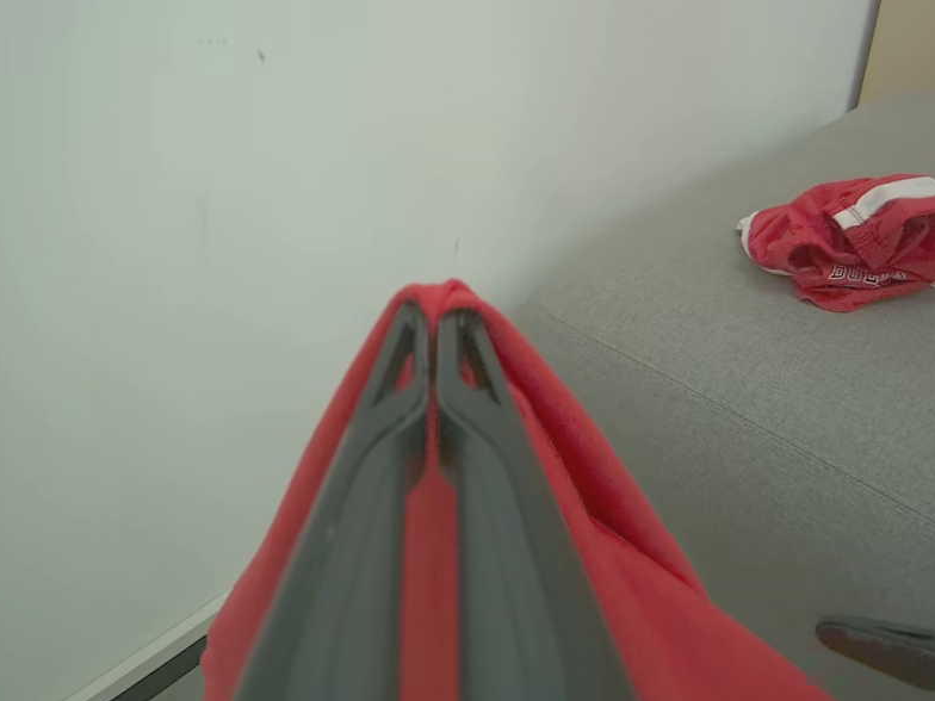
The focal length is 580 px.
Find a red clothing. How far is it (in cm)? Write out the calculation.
Pixel: (878, 237)
Opposite edges: (852, 180), (882, 298)
Apparent size = sqrt((882 - 852)**2 + (298 - 180)**2) = 122 px
Actual size ~ 10.7 cm
Distance from the camera = focal length * actual size / apparent size = 580 * 10.7 / 122 = 50.9 cm
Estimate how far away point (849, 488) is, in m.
0.408
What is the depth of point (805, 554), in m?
0.423
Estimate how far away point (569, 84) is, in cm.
72.4
